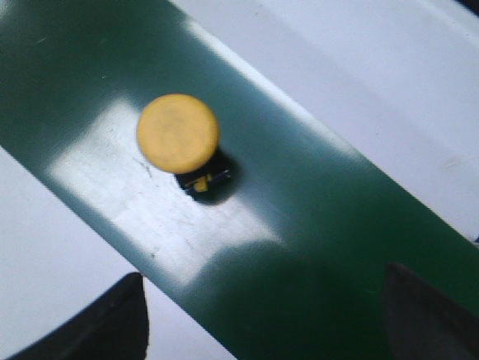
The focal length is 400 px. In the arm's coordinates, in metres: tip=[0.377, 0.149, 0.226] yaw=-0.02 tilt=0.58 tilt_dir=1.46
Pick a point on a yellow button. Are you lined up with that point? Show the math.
Yellow button: pixel (178, 134)
Spot straight below the gripper: (258, 289)
Error right in the picture ≈ -0.038 m
Error up in the picture ≈ 0.071 m
Picture right, in the arm's axes = (cos(yaw), sin(yaw)) = (cos(-0.02), sin(-0.02)) = (1.000, -0.020)
Picture up, in the arm's axes = (-sin(yaw), cos(yaw)) = (0.020, 1.000)
Move = error right × picture right + error up × picture up = -0.038 × (1.000, -0.020) + 0.071 × (0.020, 1.000) = (-0.037, 0.072) m
Goal = tip + move = (0.377, 0.149) + (-0.037, 0.072) = (0.340, 0.221) m
Length of the move = √((-0.037)² + 0.072²) = 0.081 m
Lined up (within 0.02 m)? 0.081 ≥ 0.02, so no
